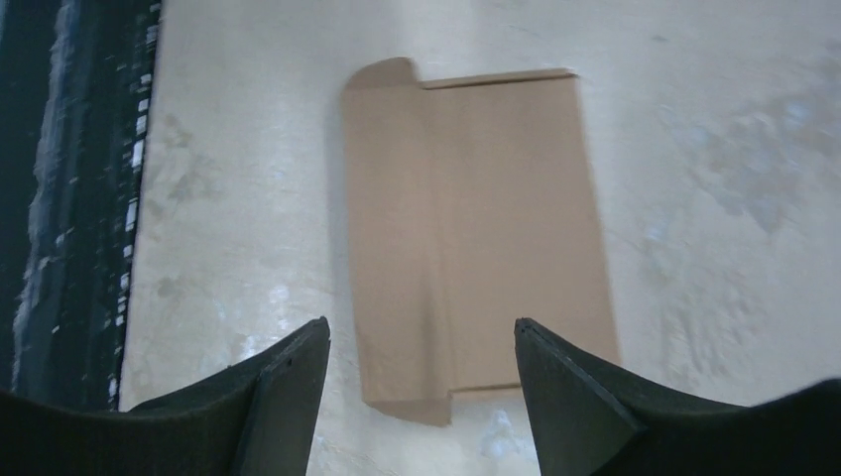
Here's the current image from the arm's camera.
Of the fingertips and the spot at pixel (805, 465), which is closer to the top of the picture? the fingertips
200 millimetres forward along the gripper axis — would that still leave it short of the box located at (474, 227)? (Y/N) N
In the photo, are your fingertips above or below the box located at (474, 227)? below
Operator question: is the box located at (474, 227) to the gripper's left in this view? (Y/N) N
